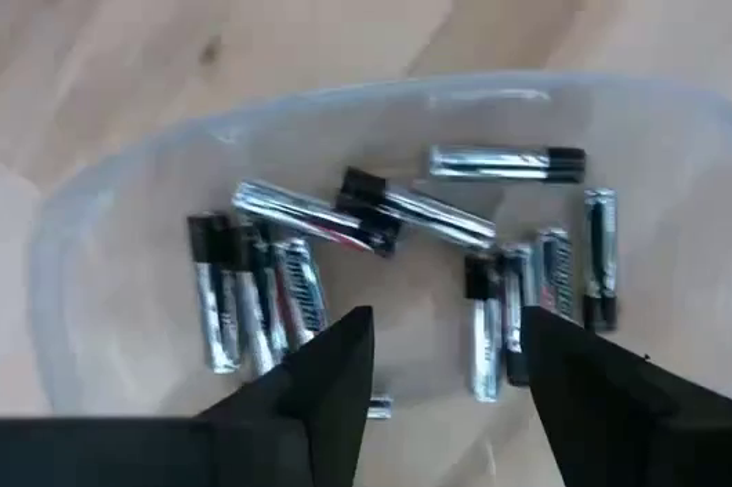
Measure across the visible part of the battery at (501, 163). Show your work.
Actual size ≈ 4.9 cm
Endpoints: (428, 162), (584, 166)
Apparent size = √((584 - 428)² + (166 - 162)²) = 156 px
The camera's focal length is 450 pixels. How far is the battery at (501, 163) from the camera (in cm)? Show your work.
Distance = focal length × actual size / apparent size = 450 × 4.9 / 156 = 14.1 cm
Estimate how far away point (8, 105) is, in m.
0.129
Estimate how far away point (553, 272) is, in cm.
14.0
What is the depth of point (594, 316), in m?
0.142
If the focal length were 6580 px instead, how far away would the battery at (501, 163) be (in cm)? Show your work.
Distance = focal length × actual size / apparent size = 6580 × 4.9 / 156 = 206.7 cm
